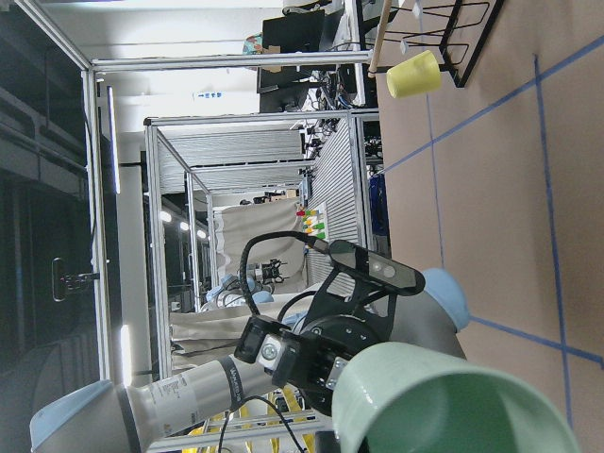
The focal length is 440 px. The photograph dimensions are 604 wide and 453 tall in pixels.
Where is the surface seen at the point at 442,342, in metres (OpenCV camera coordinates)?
(0.124, 0.104, 0.388)

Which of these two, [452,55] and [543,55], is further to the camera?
[452,55]

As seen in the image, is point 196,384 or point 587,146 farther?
point 587,146

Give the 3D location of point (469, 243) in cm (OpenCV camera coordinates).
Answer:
(34.4, 3.7, 90.2)

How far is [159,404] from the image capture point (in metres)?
0.483

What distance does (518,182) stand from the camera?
719 mm

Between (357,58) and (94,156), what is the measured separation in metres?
0.877

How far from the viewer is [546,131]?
0.640 metres

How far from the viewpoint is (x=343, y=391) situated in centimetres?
20.5

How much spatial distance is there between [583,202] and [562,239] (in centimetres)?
6.9

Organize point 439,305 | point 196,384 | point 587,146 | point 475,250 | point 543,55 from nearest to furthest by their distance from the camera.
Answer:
point 439,305, point 196,384, point 587,146, point 543,55, point 475,250

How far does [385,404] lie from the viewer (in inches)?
6.48

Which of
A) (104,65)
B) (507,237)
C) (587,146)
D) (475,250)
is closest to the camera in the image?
(587,146)

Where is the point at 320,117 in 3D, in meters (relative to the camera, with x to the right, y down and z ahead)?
(0.082, -0.513, 2.081)

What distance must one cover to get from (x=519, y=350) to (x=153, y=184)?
1.595 meters

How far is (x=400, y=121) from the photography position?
125.5 centimetres

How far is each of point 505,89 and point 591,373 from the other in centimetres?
45.6

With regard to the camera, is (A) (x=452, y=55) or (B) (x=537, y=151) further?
(A) (x=452, y=55)

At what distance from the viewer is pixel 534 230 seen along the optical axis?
68.7 centimetres

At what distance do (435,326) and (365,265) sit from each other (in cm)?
10.8

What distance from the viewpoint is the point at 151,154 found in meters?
1.925

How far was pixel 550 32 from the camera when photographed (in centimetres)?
61.1

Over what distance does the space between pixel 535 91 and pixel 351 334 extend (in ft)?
1.776
